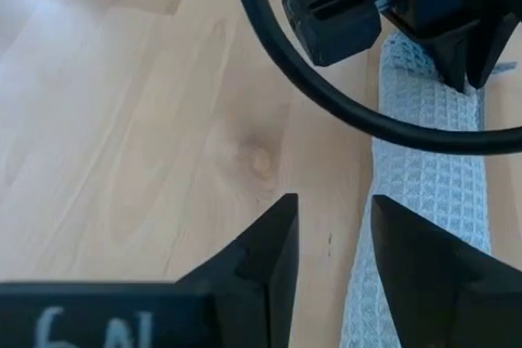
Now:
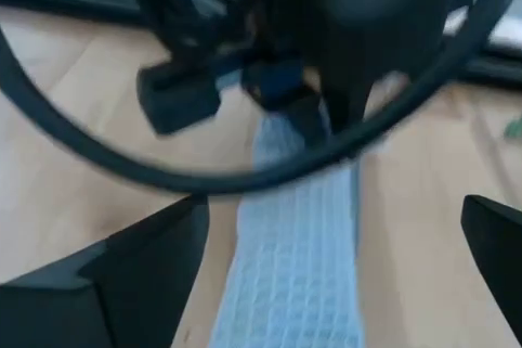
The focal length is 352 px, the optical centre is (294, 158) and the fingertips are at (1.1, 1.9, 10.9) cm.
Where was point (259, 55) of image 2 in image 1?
out of view
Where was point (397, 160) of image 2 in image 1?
out of view
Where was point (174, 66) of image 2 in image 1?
out of view
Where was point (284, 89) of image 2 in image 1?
[438, 15]
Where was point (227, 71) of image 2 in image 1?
out of view
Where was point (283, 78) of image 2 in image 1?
[438, 4]
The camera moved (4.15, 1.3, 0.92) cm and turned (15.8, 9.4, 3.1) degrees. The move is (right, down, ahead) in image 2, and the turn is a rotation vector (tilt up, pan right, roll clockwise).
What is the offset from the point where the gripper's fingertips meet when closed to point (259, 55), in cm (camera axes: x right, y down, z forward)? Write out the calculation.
Same point in image 1: out of view, so can't triangulate
Estimated depth ≈ 17.1 cm
Right of the camera = (x - centre x) * depth / focal length = (259 - 294) * 17.1 / 352 = -1.7 cm
Down from the camera = (y - centre y) * depth / focal length = (55 - 158) * 17.1 / 352 = -5.0 cm
From the fingertips = (right, down, depth) - fingertips = (-1.7, -5.0, 17.1) - (1.1, 1.9, 10.9) = (-2.8, -6.9, 6.2) cm
If I closed now, would that point be between the fingertips? no
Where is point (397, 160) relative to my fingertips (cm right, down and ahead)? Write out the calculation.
Same point in image 1: out of view, so can't triangulate
Estimated depth ≈ 26.9 cm
Right of the camera = (x - centre x) * depth / focal length = (397 - 294) * 26.9 / 352 = 7.9 cm
Down from the camera = (y - centre y) * depth / focal length = (160 - 158) * 26.9 / 352 = 0.2 cm
From the fingertips = (right, down, depth) - fingertips = (7.9, 0.2, 26.9) - (1.1, 1.9, 10.9) = (6.8, -1.7, 16.0) cm
If I closed now, would that point be between the fingertips? no
